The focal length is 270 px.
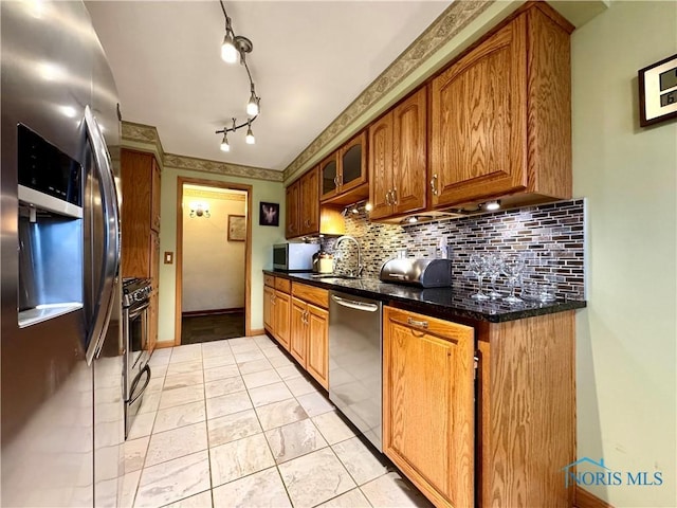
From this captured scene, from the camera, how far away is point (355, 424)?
1.65 metres

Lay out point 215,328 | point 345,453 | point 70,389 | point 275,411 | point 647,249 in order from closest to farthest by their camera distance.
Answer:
point 70,389, point 647,249, point 345,453, point 275,411, point 215,328

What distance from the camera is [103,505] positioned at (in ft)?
2.81

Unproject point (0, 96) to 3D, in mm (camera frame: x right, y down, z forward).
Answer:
(-557, -259, 451)

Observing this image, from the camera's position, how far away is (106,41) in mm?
1567

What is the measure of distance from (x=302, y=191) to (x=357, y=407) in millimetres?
2546

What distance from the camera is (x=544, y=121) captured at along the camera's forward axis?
1149 mm

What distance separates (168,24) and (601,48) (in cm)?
209

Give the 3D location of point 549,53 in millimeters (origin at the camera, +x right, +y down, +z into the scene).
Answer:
(910, -865, 1180)

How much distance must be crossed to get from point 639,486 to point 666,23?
5.76 feet

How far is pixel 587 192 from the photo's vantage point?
3.99ft

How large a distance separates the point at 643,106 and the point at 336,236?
2.52 metres

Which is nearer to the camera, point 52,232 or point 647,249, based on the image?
point 52,232

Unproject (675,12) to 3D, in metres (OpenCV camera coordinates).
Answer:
(1.22, -0.88, 0.99)

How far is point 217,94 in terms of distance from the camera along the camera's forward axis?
2111 millimetres

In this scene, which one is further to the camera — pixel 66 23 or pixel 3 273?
pixel 66 23

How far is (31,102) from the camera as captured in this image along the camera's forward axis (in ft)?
1.74

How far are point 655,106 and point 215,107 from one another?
264cm

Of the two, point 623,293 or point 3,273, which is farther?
point 623,293

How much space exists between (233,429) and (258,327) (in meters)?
2.18

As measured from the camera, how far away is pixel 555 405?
1.15 metres

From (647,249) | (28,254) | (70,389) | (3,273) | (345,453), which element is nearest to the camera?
(3,273)

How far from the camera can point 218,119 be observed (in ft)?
8.17
